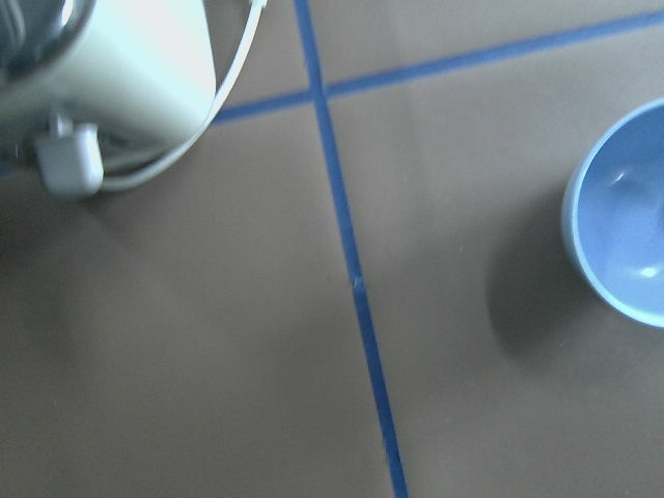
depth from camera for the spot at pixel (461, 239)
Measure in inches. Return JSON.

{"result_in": 13.5}

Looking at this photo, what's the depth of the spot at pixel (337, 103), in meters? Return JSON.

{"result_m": 0.341}

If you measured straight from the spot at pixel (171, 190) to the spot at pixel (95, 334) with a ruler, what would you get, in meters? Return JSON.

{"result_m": 0.120}

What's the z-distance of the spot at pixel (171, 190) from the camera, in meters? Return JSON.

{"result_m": 0.347}

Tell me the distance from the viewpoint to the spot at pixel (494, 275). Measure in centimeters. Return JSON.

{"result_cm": 34.4}

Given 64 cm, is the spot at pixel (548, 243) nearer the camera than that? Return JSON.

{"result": true}

